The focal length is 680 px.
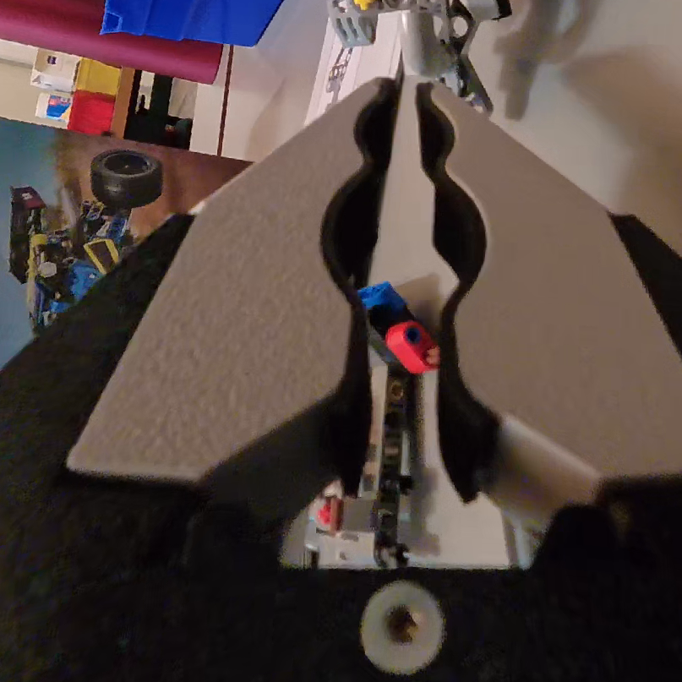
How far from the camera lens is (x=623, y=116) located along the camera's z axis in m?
0.130

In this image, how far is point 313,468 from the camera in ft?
0.251

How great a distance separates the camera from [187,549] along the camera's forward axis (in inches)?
2.66

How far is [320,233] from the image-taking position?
93 millimetres

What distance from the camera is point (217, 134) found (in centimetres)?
57.1

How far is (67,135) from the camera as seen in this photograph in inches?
14.40

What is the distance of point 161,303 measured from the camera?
8.6cm
